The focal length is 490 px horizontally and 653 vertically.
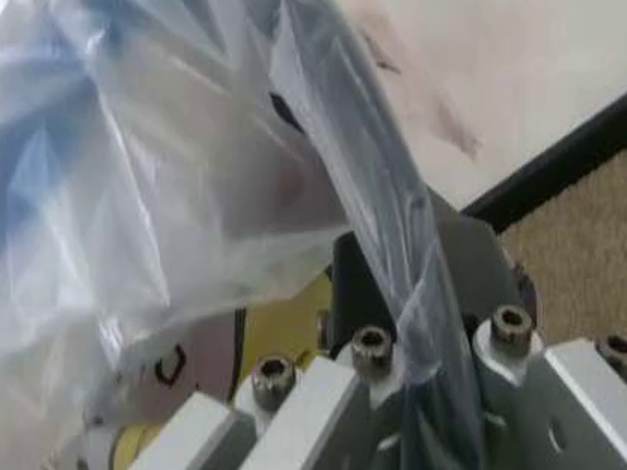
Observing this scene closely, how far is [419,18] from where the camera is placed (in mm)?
414

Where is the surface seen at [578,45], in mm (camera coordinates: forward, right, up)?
(428, 243, 130)

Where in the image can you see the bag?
(95, 133)

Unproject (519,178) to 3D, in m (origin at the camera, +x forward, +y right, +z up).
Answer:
(0.511, 0.221, 0.045)

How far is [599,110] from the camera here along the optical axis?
1.535ft

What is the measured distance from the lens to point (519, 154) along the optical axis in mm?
500

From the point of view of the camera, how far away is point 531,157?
1.645ft

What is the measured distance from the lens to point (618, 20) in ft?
1.357

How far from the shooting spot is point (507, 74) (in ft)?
1.462

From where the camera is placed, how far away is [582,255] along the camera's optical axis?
1.574 feet

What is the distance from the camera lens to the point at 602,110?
0.468 meters
